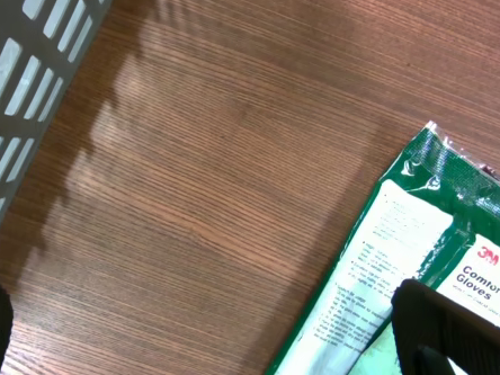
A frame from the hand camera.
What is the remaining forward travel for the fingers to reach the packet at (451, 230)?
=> 133 mm more.
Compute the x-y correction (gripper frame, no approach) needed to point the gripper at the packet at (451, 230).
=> Move the gripper 168 mm to the right and 70 mm down.
